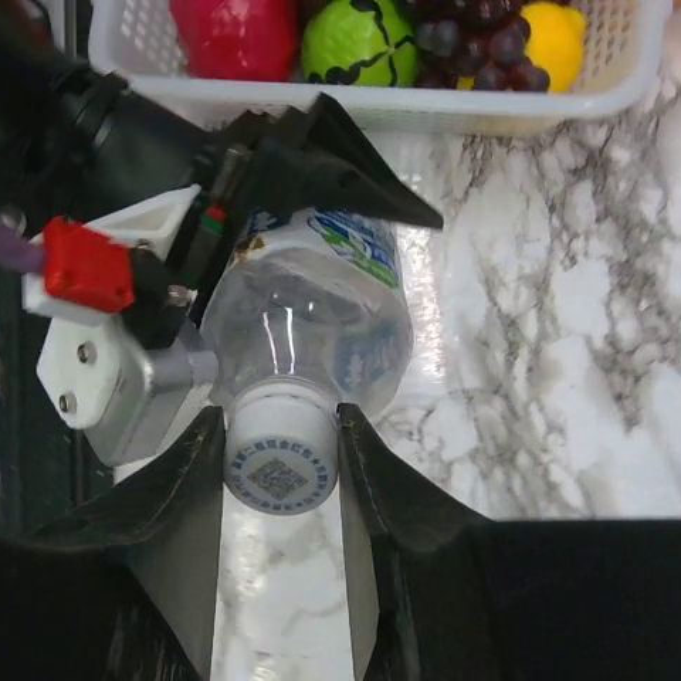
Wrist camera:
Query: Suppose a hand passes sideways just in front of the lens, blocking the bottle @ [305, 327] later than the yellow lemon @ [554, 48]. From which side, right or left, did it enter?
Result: Right.
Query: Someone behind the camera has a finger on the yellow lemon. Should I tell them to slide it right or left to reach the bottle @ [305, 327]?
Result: Left.
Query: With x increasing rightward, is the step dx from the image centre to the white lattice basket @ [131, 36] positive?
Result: No.
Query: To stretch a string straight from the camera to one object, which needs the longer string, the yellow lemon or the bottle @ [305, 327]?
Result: The yellow lemon.
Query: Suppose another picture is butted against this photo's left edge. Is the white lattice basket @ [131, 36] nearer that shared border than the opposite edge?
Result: Yes.
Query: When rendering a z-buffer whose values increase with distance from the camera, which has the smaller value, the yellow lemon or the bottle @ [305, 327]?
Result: The bottle.
